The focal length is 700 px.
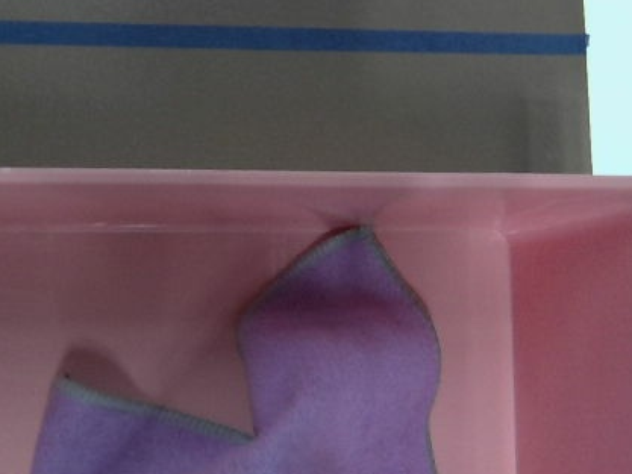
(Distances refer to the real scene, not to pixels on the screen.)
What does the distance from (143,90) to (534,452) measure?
23.5cm

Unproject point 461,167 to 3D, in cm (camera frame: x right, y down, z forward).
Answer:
(6.8, -3.3, 33.1)

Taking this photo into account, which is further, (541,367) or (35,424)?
(541,367)

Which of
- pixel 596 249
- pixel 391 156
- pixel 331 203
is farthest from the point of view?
pixel 391 156

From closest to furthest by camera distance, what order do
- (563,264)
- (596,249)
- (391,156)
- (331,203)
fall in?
1. (331,203)
2. (596,249)
3. (563,264)
4. (391,156)

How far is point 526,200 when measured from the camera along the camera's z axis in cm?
25.4

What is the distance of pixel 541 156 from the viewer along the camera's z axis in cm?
34.0

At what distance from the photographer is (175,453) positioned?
28.6cm

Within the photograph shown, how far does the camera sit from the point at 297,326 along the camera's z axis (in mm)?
300

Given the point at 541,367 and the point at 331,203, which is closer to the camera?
the point at 331,203

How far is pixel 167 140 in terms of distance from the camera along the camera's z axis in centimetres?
30.5

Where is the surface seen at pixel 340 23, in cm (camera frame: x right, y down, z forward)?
(1.1, -9.8, 32.4)

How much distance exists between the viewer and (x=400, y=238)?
321mm

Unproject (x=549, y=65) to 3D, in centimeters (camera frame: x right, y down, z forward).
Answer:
(11.2, -8.2, 34.3)

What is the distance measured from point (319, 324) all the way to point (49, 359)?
4.51 inches

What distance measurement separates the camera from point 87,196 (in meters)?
0.222

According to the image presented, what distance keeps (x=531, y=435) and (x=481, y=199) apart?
127 mm

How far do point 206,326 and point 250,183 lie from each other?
11.1cm

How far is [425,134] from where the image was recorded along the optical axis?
32.9 cm

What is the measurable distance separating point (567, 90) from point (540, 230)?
0.078 metres

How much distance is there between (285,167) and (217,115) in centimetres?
3.8

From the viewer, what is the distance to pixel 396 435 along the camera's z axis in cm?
30.4
